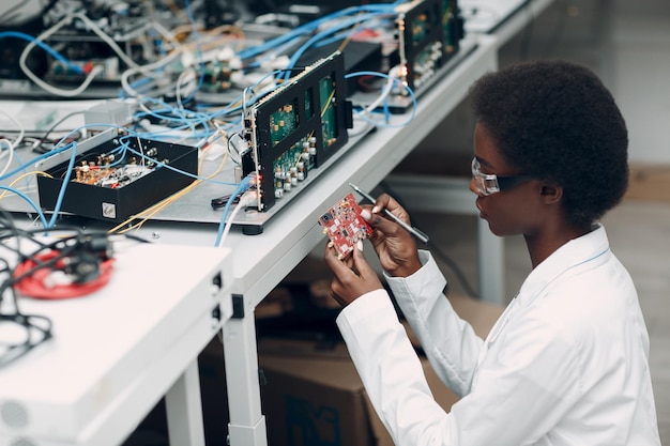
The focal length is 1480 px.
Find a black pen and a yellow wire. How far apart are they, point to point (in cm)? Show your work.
Black pen: pixel (393, 215), depth ≈ 293.7 cm
Yellow wire: pixel (165, 201), depth ≈ 286.9 cm
Gap in the image plane ≈ 44.4 cm
Depth gap = 293.7 − 286.9 = 6.8 cm
Straight-line distance = √(gap in the image plane² + depth gap²) = √(44.4² + 6.8²) = 44.9 cm
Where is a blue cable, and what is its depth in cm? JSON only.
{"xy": [229, 203], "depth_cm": 278.0}
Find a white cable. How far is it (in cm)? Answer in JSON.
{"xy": [41, 81], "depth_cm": 357.3}
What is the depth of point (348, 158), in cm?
315.6
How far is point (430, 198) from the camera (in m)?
4.308
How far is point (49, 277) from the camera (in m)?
2.311
